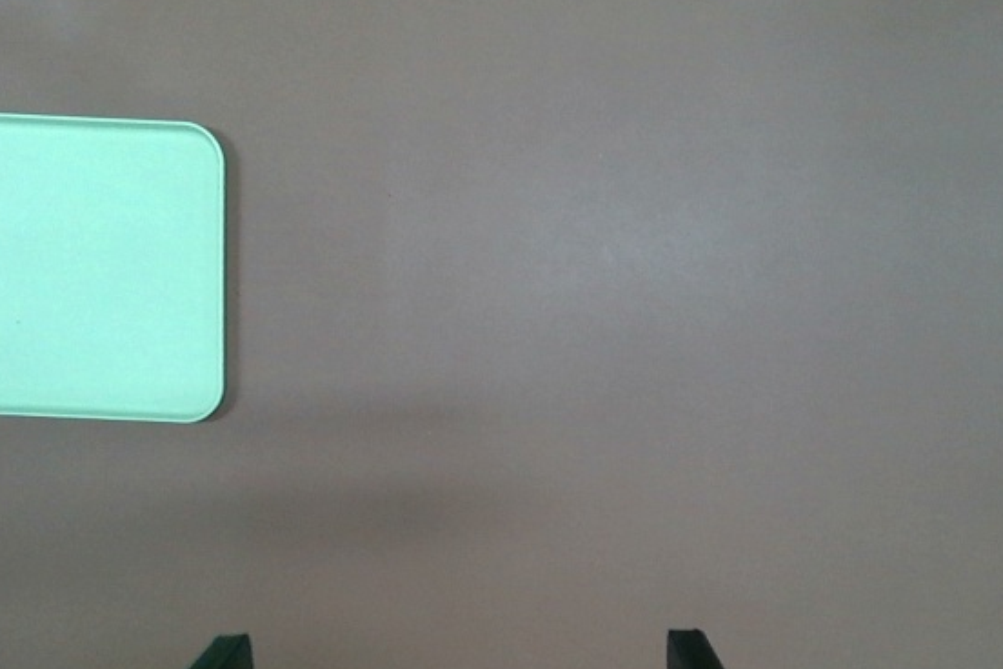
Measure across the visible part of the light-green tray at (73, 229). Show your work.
Real size ≈ 26.6 cm
Edge pixels: (69, 415), (75, 119)
Size in the image = √((75 - 69)² + (415 - 119)²) = 296 px
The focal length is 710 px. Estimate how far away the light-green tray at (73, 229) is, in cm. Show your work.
Depth = focal length · real size / size in the image = 710 · 26.6 / 296 = 63.8 cm
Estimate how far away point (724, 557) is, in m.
0.661
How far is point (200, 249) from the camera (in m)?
0.629
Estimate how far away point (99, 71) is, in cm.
61.4
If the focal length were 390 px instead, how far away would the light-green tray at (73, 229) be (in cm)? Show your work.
Depth = focal length · real size / size in the image = 390 · 26.6 / 296 = 35.0 cm
